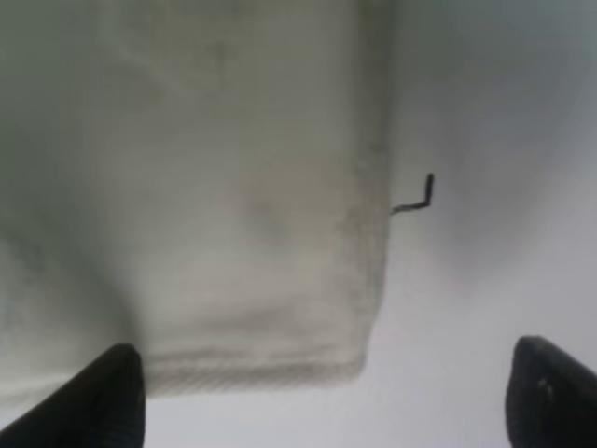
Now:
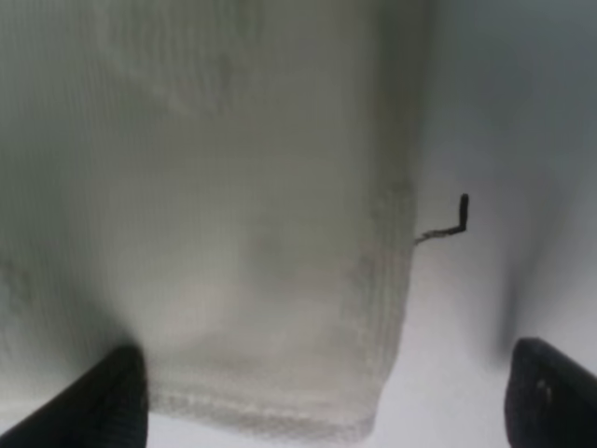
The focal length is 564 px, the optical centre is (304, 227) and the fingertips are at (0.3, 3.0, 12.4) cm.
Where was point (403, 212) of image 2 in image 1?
[381, 170]
